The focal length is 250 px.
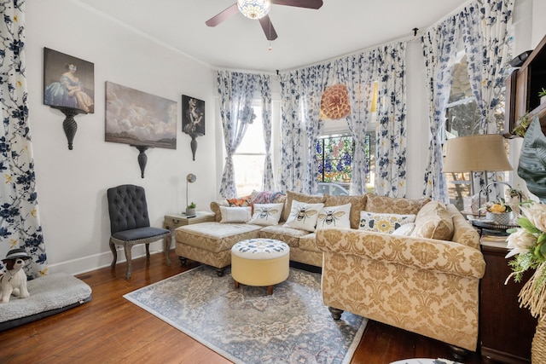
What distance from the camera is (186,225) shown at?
338 cm

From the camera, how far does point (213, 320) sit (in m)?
1.98

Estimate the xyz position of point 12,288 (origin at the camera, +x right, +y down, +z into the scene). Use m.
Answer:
(-2.11, 0.86, 2.02)

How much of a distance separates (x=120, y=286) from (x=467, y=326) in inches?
116

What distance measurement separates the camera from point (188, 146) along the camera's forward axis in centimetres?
413

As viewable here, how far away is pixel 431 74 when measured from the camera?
3.18 m

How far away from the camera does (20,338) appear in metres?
1.75

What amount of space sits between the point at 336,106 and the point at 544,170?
12.1 feet

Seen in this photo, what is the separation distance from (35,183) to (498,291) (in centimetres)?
384

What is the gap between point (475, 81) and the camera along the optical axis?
2719 mm

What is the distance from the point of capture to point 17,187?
238 cm

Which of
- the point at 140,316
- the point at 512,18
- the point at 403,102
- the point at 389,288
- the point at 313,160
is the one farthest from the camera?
the point at 313,160

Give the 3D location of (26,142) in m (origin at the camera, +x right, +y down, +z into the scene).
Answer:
(-2.38, -0.38, 2.40)

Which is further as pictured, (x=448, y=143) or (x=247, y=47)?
(x=247, y=47)

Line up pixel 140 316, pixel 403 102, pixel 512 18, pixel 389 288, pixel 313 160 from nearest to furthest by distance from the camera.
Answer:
pixel 389 288
pixel 140 316
pixel 512 18
pixel 403 102
pixel 313 160

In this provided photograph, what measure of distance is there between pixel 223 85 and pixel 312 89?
1.59 meters

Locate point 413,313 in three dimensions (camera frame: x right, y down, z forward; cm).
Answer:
(91, 85, 161)

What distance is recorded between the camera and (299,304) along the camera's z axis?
7.24 feet

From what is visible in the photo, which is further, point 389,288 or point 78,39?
point 78,39

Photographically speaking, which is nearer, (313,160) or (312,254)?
(312,254)

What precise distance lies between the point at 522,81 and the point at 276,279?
2474 mm

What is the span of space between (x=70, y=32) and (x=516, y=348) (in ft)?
15.2

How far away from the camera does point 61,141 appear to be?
8.96ft
